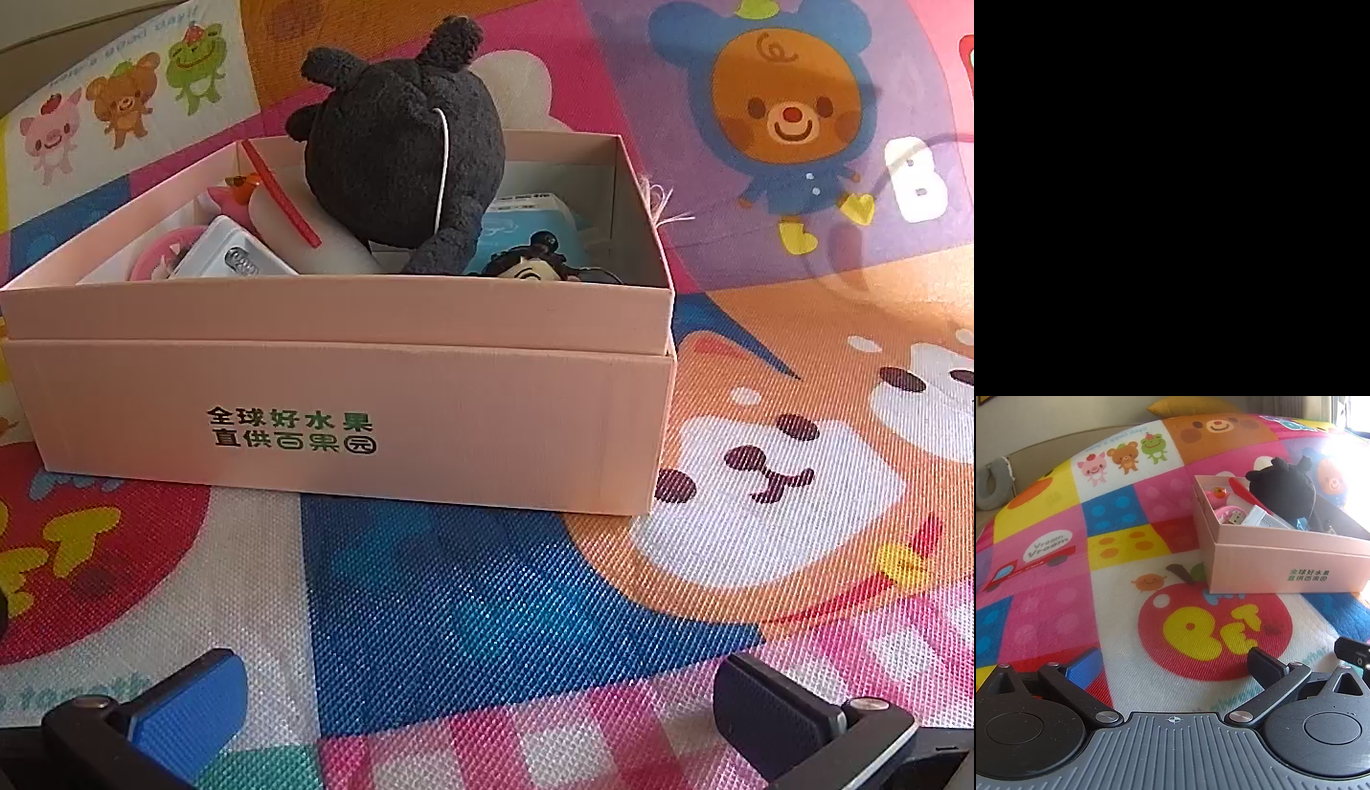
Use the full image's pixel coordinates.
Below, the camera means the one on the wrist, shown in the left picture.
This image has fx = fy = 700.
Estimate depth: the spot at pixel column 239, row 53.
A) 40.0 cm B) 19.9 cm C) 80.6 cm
A
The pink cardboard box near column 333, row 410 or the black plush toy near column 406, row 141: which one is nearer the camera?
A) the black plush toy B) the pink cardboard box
B
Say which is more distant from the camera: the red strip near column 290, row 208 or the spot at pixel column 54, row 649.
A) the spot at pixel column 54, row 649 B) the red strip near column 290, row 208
B
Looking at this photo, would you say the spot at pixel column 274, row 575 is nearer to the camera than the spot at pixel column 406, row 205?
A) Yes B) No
A
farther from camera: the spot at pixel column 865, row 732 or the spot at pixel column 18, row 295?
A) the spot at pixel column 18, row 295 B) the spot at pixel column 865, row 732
A
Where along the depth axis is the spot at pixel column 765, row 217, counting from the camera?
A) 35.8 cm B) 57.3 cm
A
